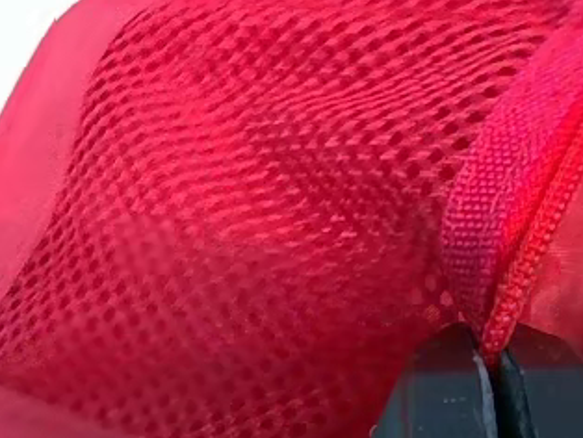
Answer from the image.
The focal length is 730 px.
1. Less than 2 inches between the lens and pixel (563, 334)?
Nope.
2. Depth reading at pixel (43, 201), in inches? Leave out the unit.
6.1
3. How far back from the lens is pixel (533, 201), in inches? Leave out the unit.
3.6
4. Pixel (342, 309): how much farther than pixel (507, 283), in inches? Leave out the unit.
0.9
